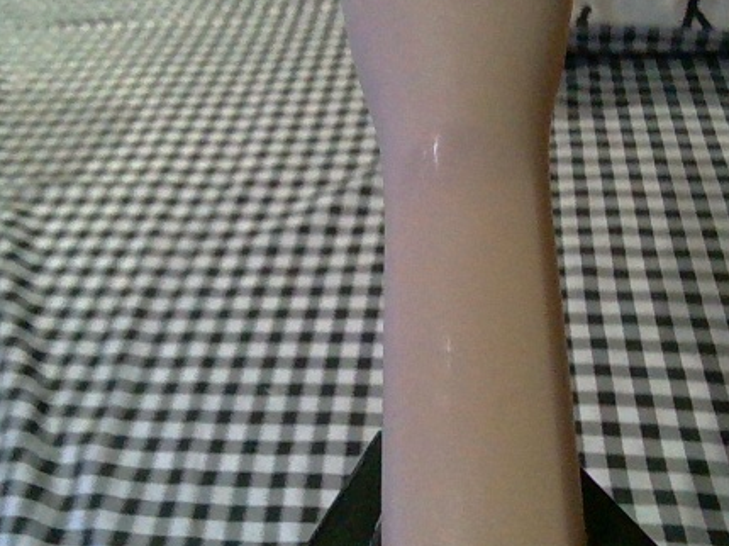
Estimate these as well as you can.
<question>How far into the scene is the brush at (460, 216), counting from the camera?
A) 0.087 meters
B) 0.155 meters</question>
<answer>A) 0.087 meters</answer>
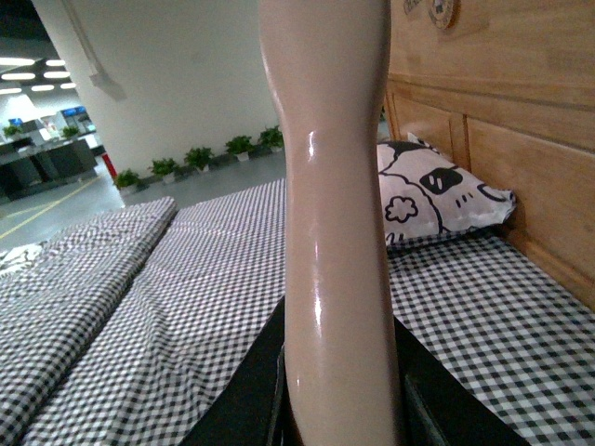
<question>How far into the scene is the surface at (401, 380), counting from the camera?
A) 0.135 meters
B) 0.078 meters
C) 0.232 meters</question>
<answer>B) 0.078 meters</answer>
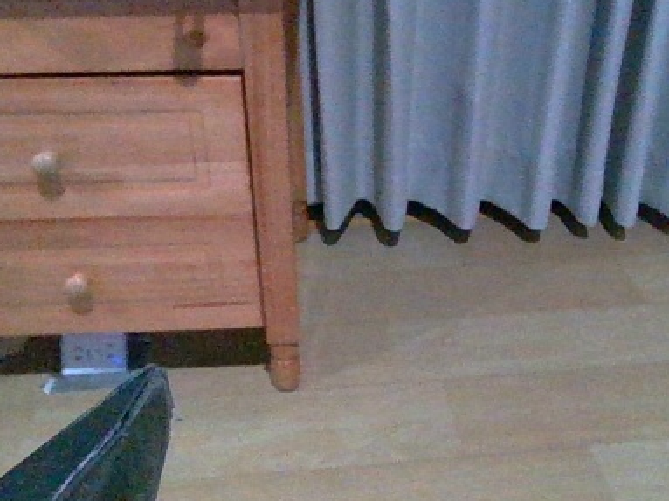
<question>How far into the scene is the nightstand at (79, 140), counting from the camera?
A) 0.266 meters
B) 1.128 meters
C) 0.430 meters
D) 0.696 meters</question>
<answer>D) 0.696 meters</answer>
